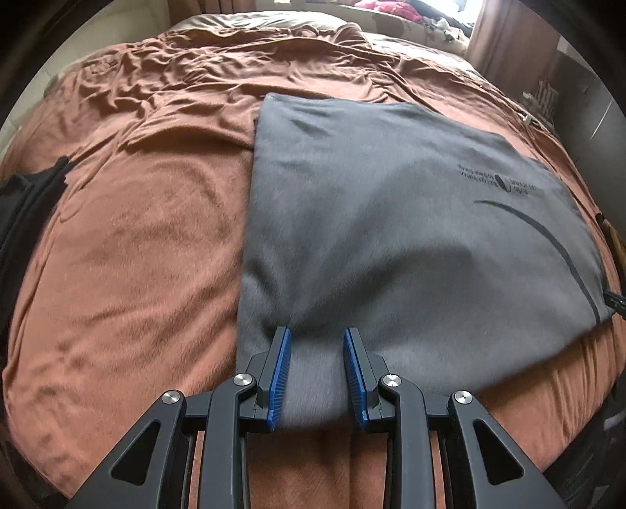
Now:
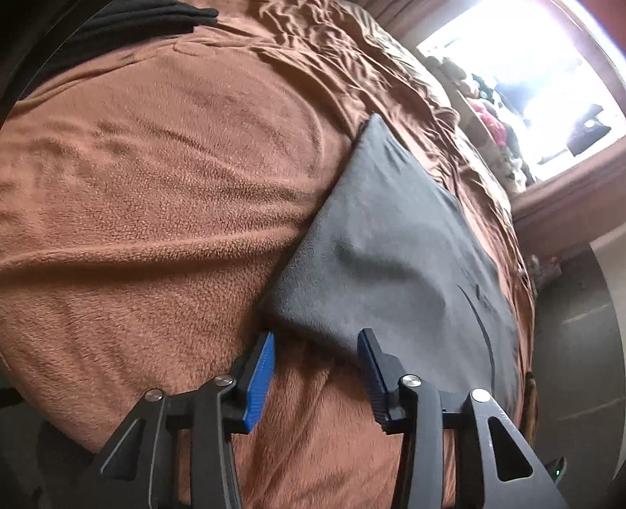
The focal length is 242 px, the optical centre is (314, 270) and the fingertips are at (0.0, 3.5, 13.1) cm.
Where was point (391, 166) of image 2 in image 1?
[314, 136]
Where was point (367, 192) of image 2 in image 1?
[286, 212]
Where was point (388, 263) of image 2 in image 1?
[356, 285]
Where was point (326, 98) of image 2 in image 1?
[203, 133]
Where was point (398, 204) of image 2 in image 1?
[342, 181]
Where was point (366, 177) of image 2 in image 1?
[276, 195]
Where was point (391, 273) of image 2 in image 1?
[368, 291]
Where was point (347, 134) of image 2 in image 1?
[243, 148]
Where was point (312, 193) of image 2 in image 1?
[233, 266]
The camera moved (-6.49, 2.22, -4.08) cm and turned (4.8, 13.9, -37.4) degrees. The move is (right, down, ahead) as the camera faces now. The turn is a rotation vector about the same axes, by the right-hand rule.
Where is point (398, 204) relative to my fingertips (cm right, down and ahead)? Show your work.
Match in image 1: (342, 181)
Lens distortion: small
With the camera's turn undone = (342, 181) rotated by (-4.8, -13.9, 37.4) degrees = (327, 219)
Parallax in x = 327 - 398 = -71 px
Pixels from centre = 327 - 314 = 13 px
Depth = (focal length × move right - pixels from centre × move ahead) / parallax = (242 × (-6.49) - 13 × (-4.08)) / (-71) = (-1570.58 - (-53.04)) / (-71) = -1517.54 / (-71) = 21.4 cm
Right of the camera ≈ 8.0 cm
Down from the camera ≈ -6.3 cm
From the fingertips = (right, down, depth) - fingertips = (8.0, -6.3, 21.4) - (0.0, 3.5, 13.1) = (8.0, -9.8, 8.3) cm
Would the fingertips close on that exact spot? no
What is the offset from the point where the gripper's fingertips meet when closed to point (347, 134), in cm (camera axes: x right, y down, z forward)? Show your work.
Match in image 1: (243, 148)
Lens distortion: significant, but it mostly cancels in the depth
With the camera's turn undone = (243, 148) rotated by (-4.8, -13.9, 37.4) degrees = (271, 129)
Parallax in x = 271 - 347 = -76 px
Pixels from centre = 271 - 314 = -43 px
Depth = (focal length × move right - pixels from centre × move ahead) / parallax = (242 × (-6.49) - (-43) × (-4.08)) / (-76) = (-1570.58 - 175.44) / (-76) = -1746.02 / (-76) = 23.0 cm
Right of the camera ≈ 3.5 cm
Down from the camera ≈ -14.8 cm
From the fingertips = (right, down, depth) - fingertips = (3.5, -14.8, 23.0) - (0.0, 3.5, 13.1) = (3.5, -18.3, 9.9) cm
Would the fingertips close on that exact spot? no
